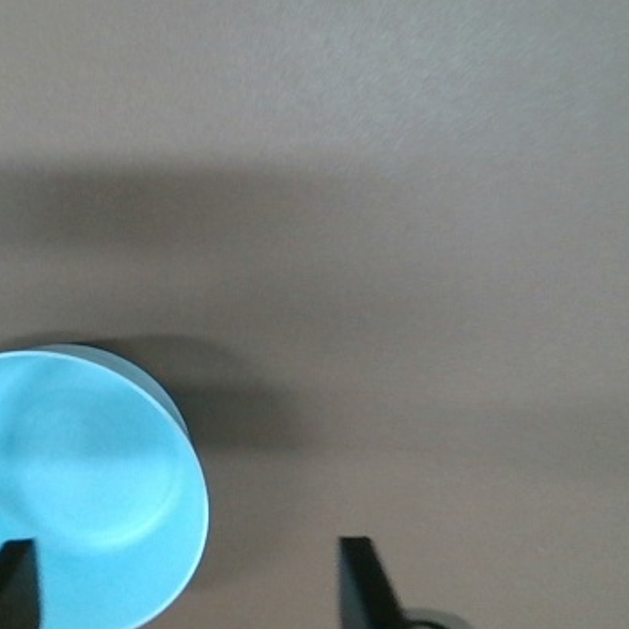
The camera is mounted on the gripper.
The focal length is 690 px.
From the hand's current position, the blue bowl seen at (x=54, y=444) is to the left.
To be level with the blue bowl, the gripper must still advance 0.127 m.
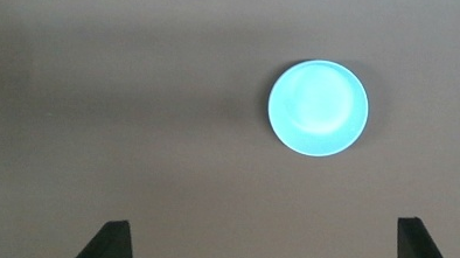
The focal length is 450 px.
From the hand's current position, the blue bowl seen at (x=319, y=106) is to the right.
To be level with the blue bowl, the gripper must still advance 0.409 m.
